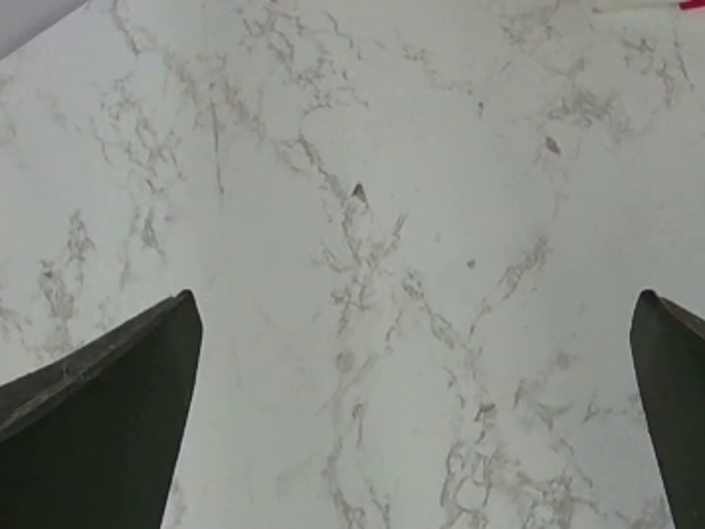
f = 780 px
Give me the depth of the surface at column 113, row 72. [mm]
677
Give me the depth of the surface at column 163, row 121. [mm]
621
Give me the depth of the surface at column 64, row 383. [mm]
106
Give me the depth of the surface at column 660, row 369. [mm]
131
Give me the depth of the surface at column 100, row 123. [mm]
667
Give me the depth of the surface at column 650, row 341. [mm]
136
